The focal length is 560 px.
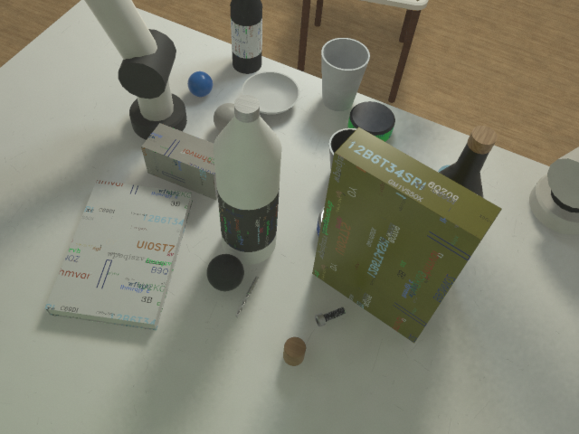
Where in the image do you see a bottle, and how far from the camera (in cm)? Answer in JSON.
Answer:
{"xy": [248, 183], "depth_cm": 71.0}

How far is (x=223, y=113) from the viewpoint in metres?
0.995

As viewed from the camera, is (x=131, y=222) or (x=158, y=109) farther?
(x=158, y=109)

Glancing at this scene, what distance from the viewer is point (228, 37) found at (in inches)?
95.19

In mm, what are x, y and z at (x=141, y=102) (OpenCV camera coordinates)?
(-257, -198, 971)

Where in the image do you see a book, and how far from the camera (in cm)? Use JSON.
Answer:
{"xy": [121, 256], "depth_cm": 86.0}

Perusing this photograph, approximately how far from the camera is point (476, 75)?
7.762 ft

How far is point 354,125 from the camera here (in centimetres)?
102.4

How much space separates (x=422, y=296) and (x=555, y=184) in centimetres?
35.2

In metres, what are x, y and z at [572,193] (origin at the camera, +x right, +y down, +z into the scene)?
(0.448, -0.037, 0.888)

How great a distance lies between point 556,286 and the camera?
0.897 metres

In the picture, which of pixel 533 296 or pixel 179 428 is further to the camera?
pixel 533 296

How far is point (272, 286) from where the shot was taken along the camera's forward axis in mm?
871

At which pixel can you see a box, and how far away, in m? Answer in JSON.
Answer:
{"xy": [395, 232], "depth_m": 0.670}

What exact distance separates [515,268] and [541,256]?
5.6 centimetres

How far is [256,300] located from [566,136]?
1.816 m

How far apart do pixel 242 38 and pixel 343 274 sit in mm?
512

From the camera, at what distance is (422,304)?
0.743 m

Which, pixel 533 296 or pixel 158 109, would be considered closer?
pixel 533 296

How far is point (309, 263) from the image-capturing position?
89.7 cm
